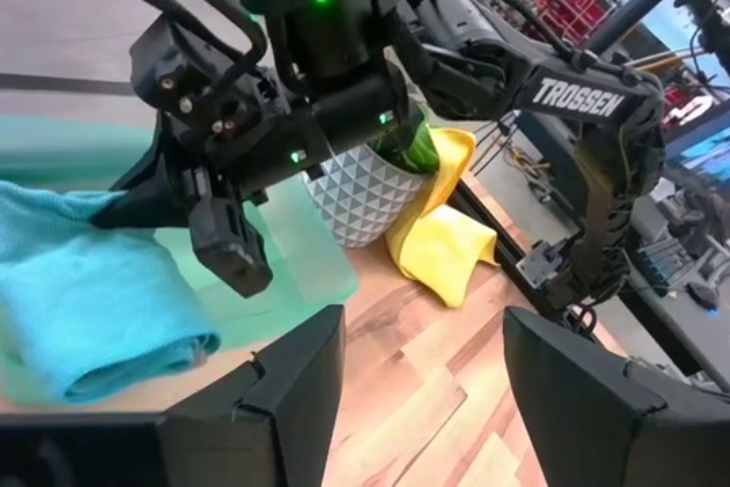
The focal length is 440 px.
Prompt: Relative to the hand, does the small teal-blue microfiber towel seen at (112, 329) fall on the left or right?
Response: left

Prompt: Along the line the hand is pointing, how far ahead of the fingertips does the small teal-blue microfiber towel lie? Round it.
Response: 5 in

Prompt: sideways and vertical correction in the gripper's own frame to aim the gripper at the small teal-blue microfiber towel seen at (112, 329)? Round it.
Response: 7 in left, 3 in down

